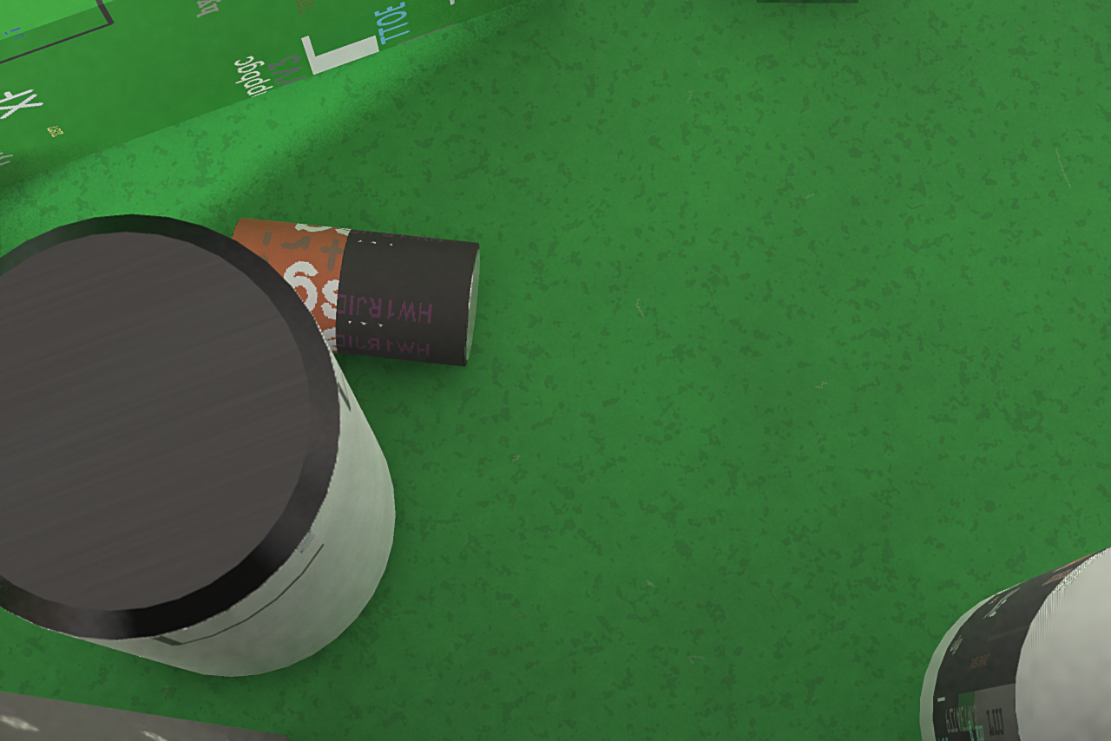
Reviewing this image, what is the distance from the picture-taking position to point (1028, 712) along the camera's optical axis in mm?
323

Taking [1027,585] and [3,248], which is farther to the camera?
[3,248]

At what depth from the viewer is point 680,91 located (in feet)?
1.454

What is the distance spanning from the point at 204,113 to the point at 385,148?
40 millimetres

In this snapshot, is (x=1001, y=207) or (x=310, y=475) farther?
(x=1001, y=207)

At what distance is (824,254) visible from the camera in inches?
17.17

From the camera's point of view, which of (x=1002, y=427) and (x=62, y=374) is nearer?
(x=62, y=374)

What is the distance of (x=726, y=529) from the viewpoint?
16.70 inches

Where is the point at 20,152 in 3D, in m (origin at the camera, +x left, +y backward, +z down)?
(0.112, -0.423, -0.046)

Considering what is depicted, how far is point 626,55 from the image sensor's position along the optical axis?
17.51 inches

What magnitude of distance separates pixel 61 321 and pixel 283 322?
0.111 feet

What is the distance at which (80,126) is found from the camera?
42.2cm

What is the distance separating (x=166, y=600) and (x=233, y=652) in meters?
0.060

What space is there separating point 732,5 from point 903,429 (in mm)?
101

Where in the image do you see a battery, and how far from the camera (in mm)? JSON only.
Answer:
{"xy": [377, 287], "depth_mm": 408}

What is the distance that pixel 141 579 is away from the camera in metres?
0.300

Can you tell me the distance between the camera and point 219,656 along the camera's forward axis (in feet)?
1.168

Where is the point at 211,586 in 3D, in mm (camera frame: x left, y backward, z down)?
(51, -300, 32)
